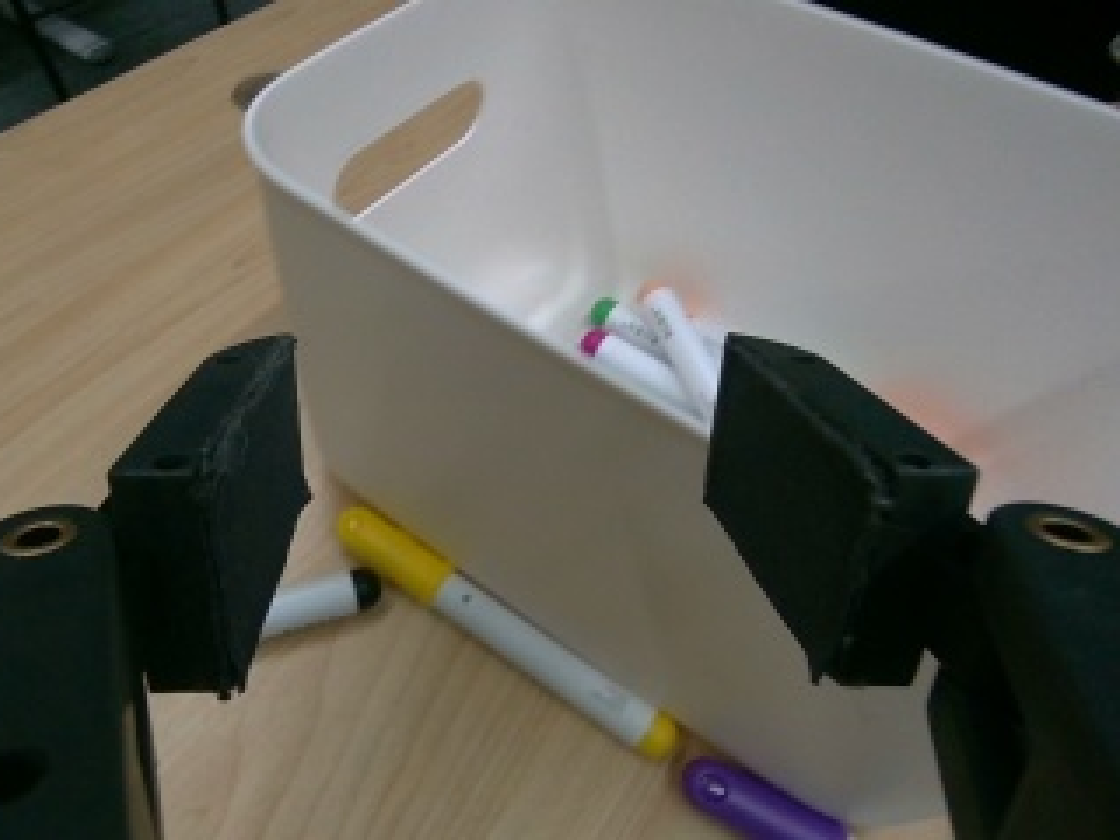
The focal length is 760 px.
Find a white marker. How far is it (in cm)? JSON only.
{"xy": [418, 568], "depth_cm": 26.5}
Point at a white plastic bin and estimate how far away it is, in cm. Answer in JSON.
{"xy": [925, 218], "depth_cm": 25.9}
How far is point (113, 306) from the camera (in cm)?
35.1
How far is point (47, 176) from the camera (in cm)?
40.6
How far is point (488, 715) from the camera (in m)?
0.251
